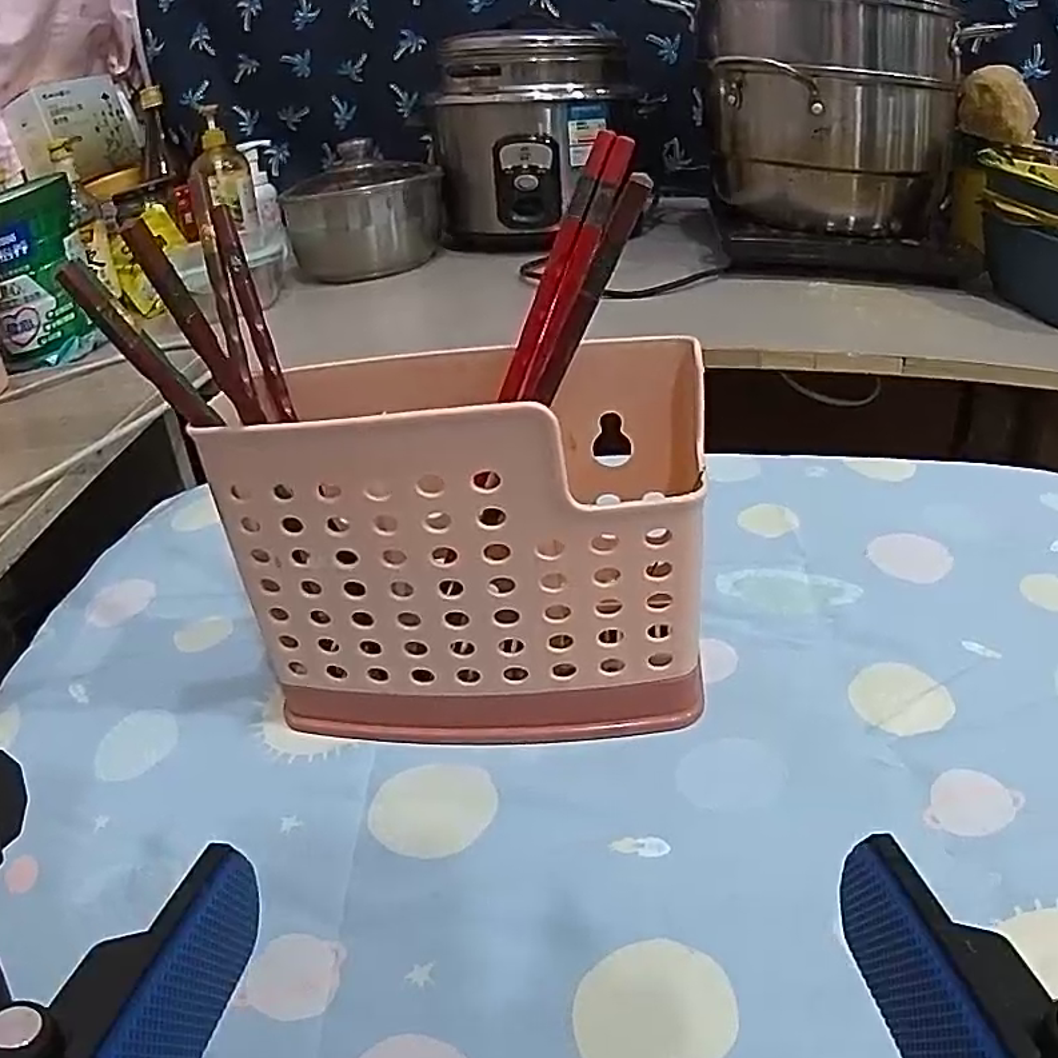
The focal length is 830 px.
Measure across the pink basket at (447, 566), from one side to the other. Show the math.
True span ≈ 15.8 cm
Opposite edges: (443, 353), (470, 739)
Span in pixels = √((470 − 443)² + (739 − 353)²) = 387 px
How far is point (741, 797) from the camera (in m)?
0.308
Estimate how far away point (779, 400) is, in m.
0.715
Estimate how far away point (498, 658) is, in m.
0.321
